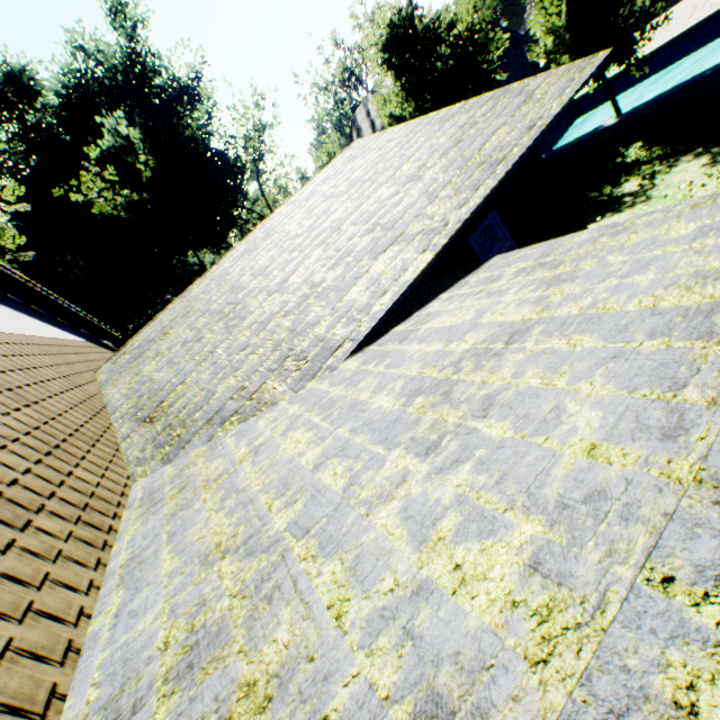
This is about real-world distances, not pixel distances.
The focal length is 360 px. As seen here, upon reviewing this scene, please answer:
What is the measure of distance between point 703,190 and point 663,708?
10.4 meters

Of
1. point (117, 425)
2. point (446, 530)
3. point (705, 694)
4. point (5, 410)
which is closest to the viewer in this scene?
point (705, 694)

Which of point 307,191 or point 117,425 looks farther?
point 307,191

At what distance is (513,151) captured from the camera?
5773 mm

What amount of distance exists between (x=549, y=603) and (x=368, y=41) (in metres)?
18.8

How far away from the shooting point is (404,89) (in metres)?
15.4

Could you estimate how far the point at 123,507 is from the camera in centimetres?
398

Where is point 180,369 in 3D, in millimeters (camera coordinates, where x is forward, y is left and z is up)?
(6504, 3242, -173)

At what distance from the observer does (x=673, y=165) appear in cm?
902

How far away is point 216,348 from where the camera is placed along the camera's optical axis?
6.35 meters

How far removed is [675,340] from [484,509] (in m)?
1.22

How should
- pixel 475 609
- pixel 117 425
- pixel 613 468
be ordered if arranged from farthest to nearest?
pixel 117 425 → pixel 613 468 → pixel 475 609

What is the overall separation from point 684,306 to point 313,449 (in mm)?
2423

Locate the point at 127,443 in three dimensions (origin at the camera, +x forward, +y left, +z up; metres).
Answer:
(5.57, 3.60, -1.30)

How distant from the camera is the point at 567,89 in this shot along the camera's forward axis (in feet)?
20.9

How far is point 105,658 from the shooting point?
1933mm

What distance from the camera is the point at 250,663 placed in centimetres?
142

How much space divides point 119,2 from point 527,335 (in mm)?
56712

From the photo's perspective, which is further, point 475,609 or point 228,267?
point 228,267

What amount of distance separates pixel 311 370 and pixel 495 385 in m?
2.69

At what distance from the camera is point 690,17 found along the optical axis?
1691cm

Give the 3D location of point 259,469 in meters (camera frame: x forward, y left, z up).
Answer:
(2.97, 0.83, -0.91)

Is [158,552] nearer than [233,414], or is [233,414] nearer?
[158,552]
